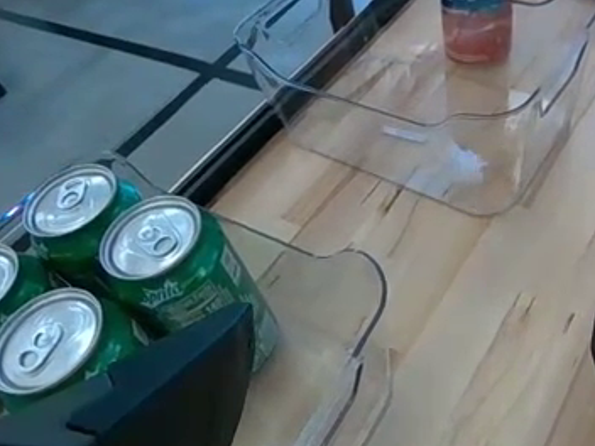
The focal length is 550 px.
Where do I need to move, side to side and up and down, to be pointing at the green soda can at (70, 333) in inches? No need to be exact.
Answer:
left: 6 in; down: 3 in
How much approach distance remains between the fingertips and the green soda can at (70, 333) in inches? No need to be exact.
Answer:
5 in
